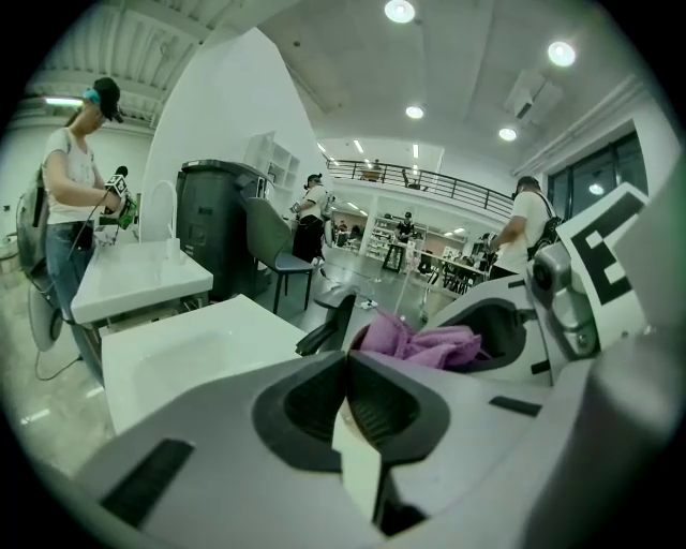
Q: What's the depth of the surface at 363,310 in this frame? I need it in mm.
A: Maybe 1583 mm.
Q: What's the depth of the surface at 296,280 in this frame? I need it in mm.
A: Maybe 1878 mm.
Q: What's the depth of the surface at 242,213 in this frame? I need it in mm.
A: Maybe 915 mm.
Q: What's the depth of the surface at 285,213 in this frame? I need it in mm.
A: Maybe 2568 mm.
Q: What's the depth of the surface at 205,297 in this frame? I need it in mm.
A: Maybe 469 mm.
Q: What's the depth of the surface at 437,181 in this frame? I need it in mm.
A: Maybe 4137 mm.
